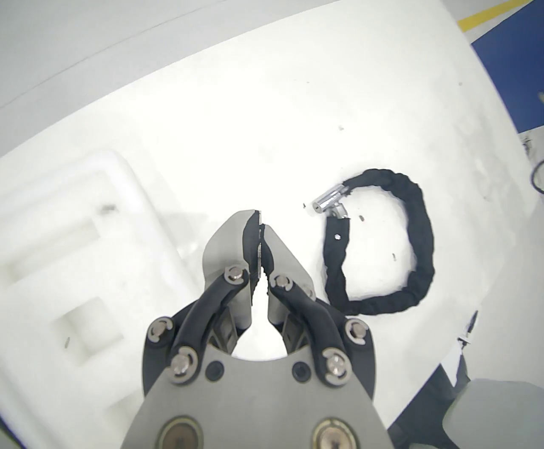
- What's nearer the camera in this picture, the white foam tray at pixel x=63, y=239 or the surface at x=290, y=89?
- the white foam tray at pixel x=63, y=239
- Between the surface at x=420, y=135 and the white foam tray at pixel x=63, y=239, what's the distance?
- 510 mm
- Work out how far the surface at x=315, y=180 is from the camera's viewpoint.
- 279 mm
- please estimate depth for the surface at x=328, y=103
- 293 mm
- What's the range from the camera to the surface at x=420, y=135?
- 335 mm
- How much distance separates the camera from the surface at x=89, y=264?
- 180 mm
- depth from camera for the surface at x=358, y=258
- 289 mm
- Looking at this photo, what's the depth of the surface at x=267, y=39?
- 272 mm
